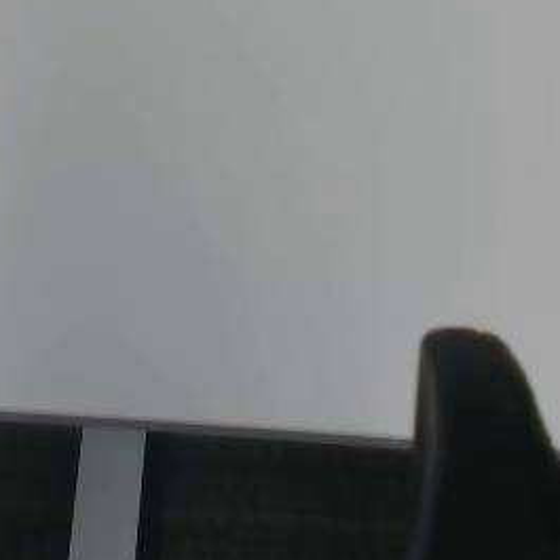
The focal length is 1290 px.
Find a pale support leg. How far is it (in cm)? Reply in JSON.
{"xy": [104, 539], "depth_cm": 131.2}
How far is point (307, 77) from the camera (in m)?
0.533
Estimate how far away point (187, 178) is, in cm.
51.5
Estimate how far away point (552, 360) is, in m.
0.479
